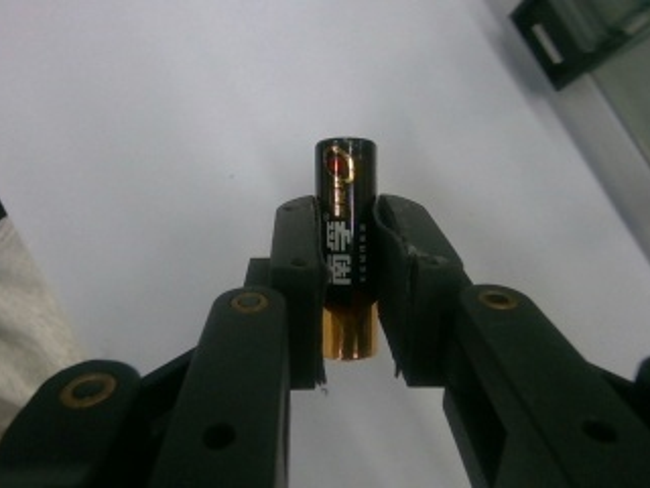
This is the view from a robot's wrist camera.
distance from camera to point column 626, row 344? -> 13.0 cm
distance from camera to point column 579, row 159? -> 13.3 cm
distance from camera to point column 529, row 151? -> 13.3 cm
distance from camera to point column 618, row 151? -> 13.2 cm
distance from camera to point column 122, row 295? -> 13.7 cm
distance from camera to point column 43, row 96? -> 14.0 cm
